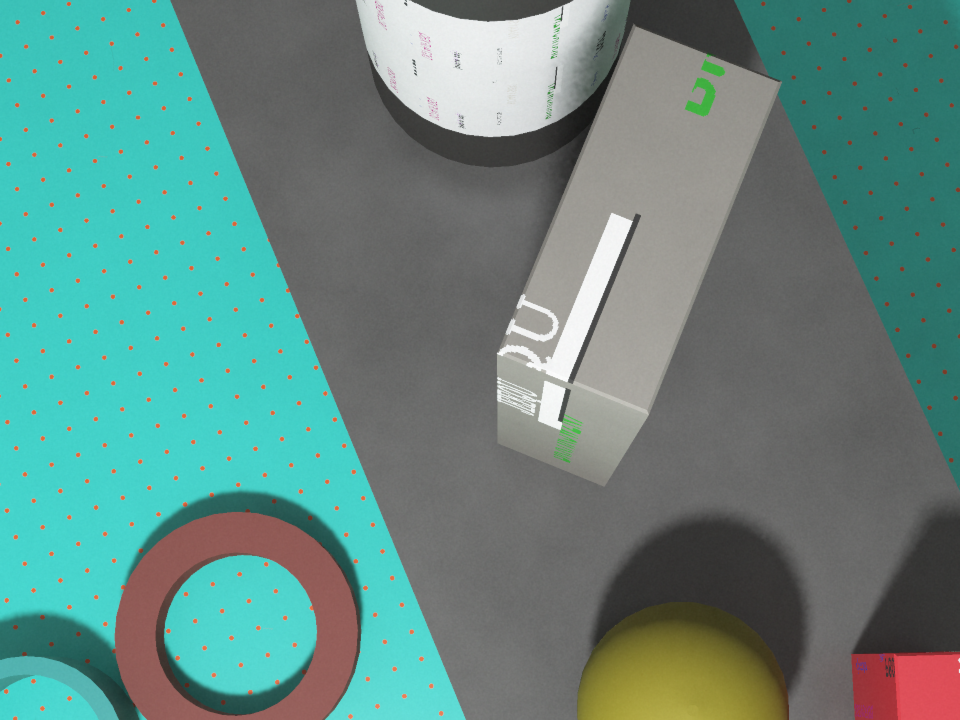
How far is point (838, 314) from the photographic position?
0.660 m

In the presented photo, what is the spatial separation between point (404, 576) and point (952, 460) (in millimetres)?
273

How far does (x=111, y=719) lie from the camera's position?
87.2 cm

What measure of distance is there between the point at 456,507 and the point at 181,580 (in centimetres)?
30.3

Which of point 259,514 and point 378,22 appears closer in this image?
point 378,22

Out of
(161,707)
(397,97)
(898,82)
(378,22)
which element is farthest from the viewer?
(898,82)

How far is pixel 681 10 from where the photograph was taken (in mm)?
677

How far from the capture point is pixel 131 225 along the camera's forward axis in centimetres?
95.6

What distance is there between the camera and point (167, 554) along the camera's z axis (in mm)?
907

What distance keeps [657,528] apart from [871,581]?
74 millimetres

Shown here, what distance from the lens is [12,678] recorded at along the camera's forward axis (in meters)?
0.897

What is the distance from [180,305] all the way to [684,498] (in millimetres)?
377

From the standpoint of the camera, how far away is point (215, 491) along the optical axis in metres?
0.936

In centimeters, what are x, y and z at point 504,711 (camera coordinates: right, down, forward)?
(0.8, 11.7, 64.0)

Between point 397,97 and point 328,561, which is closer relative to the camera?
point 397,97

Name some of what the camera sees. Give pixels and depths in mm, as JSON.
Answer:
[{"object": "box", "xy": [627, 253], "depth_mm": 463}]

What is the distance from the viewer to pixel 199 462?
36.93 inches

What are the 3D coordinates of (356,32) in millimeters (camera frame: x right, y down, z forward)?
(-44, -116, 677)
